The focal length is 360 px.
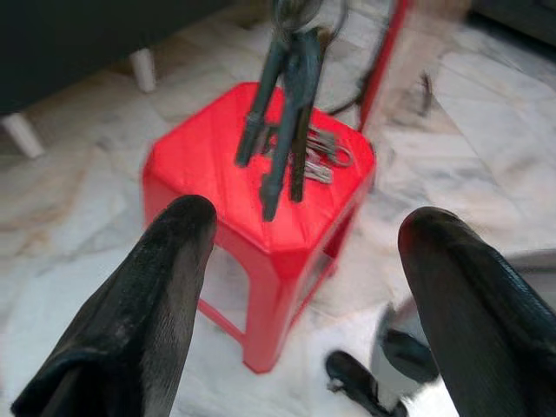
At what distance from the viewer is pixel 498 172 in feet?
3.86

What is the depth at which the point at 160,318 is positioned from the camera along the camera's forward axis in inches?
2.41

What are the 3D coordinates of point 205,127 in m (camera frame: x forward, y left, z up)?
(0.495, 0.107, 0.115)

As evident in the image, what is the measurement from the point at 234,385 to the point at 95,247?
451 millimetres

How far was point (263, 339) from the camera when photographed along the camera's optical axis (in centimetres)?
58.3

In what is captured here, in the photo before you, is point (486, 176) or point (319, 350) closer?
point (319, 350)

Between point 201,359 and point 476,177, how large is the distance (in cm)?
99.8

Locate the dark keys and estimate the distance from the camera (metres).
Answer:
[297,91], 0.130 metres

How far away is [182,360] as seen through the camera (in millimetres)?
77

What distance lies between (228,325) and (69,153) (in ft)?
2.18

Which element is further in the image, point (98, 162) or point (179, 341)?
point (98, 162)

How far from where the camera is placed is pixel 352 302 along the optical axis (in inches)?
32.99

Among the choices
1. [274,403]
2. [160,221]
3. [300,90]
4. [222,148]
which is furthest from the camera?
[274,403]

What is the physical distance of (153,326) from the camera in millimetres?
59

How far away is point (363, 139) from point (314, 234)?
19.6 centimetres

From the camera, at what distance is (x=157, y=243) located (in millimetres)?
74

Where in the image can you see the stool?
(260,226)

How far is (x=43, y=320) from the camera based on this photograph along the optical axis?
2.414 ft

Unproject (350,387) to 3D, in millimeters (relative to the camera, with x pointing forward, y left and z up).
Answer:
(669, -132, -342)
